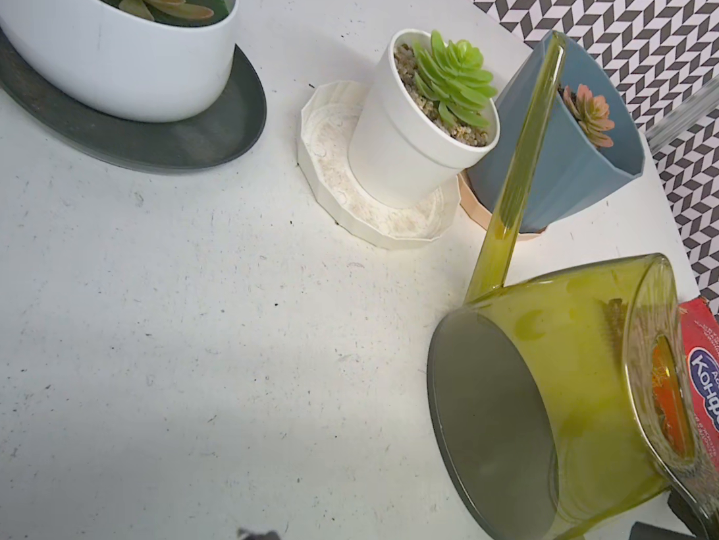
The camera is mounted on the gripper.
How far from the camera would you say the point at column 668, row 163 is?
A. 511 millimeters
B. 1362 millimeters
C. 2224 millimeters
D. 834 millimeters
D

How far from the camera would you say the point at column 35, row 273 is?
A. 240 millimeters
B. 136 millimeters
A

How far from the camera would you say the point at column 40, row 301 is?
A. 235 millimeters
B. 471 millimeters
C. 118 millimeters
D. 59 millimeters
A

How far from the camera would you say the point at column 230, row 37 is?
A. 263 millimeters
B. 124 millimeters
A

